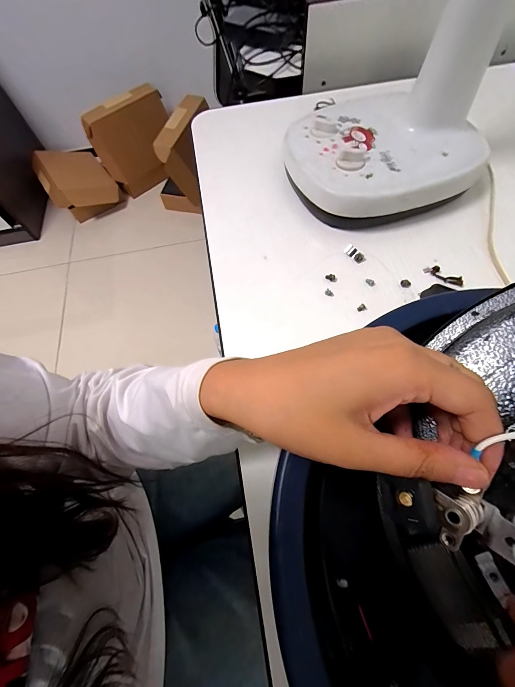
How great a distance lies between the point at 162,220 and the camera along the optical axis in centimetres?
135.1

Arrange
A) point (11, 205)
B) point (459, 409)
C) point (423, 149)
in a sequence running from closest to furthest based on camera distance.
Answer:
point (459, 409)
point (423, 149)
point (11, 205)

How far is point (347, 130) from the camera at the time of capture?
13.52 inches

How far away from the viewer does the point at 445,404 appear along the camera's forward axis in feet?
0.396

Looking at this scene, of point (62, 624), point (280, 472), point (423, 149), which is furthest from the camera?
point (423, 149)

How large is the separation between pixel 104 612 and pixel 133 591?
0.218 ft

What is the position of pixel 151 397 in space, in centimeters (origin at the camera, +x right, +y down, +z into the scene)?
(-7.2, 3.6, 19.7)

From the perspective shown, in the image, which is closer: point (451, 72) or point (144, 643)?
point (451, 72)

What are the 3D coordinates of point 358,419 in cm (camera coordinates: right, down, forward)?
(4.4, 3.3, 12.8)

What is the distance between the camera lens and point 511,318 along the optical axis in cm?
16.0

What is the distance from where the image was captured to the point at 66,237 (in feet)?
4.415

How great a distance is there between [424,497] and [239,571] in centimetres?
36.6

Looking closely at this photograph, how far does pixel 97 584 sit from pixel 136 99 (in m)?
1.632

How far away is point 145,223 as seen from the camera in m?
1.354

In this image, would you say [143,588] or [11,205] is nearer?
[143,588]

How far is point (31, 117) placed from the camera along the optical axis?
1390mm

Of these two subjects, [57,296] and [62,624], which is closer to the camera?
[62,624]

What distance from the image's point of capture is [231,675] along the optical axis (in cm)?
33.1

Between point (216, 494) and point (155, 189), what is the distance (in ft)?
4.613

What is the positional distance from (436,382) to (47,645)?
38.6 centimetres

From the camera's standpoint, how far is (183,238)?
4.241ft

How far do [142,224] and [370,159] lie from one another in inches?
50.41

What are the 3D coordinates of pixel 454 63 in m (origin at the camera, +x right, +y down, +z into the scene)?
(0.191, -0.271, 0.282)
